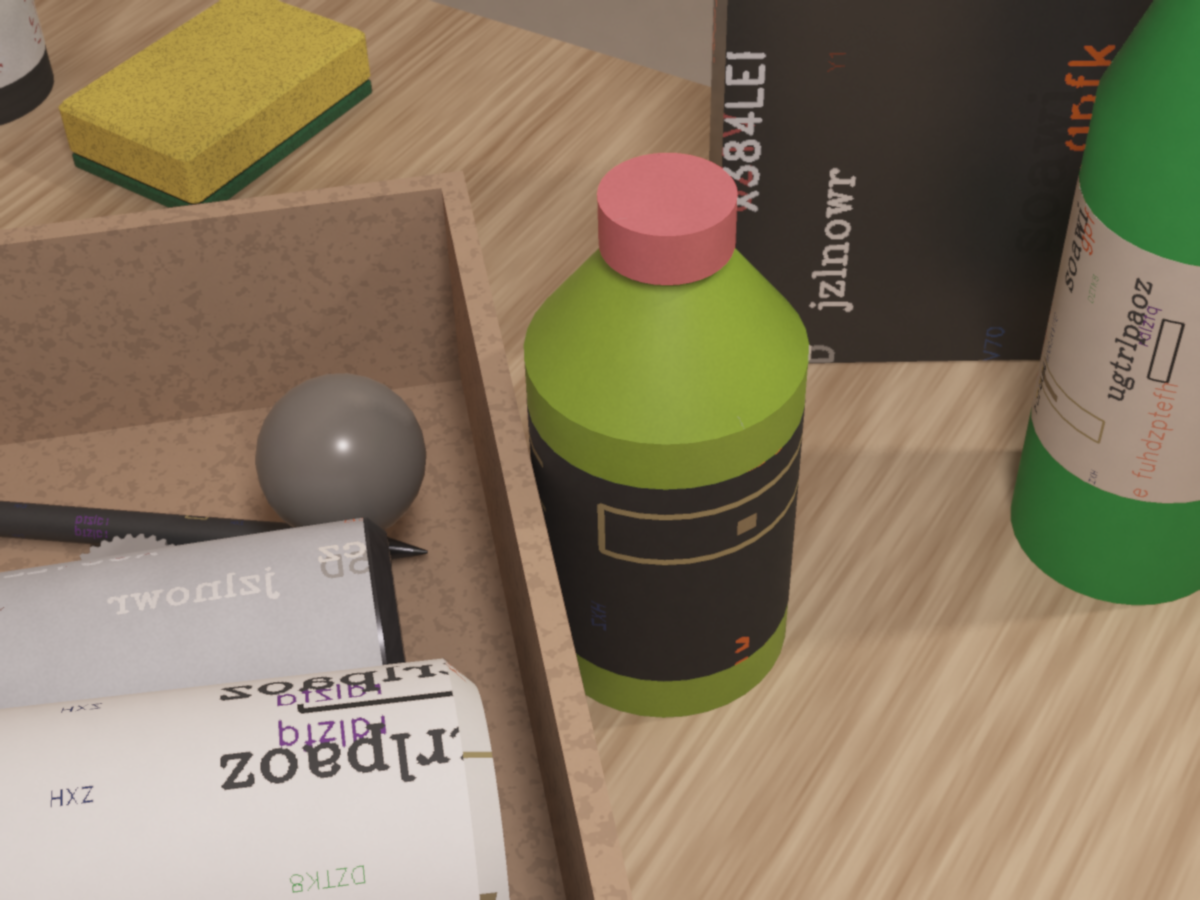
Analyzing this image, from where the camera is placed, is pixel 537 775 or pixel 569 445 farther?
pixel 537 775

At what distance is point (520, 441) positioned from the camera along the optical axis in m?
0.416

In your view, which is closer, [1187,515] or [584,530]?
[584,530]

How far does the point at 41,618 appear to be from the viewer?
0.387 m

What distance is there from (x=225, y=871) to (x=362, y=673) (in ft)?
0.170

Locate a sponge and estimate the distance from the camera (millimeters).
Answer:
(217, 101), 610 millimeters

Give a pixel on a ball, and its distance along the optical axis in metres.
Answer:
(340, 453), 0.423 metres

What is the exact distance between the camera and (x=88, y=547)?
492mm

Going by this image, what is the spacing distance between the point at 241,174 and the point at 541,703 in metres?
0.292

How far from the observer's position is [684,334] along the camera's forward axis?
1.240ft

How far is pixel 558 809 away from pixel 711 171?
0.474ft

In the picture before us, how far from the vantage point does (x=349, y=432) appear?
42.4 centimetres

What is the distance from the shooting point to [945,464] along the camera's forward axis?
20.21 inches

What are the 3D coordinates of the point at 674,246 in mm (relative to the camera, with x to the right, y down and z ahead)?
(16, -43, 366)

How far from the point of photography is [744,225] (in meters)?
0.508

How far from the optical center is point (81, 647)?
383 millimetres

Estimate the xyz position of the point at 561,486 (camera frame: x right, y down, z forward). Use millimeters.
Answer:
(-9, 8, 406)

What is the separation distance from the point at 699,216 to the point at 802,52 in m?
0.119

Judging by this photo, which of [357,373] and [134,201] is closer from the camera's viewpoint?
[357,373]
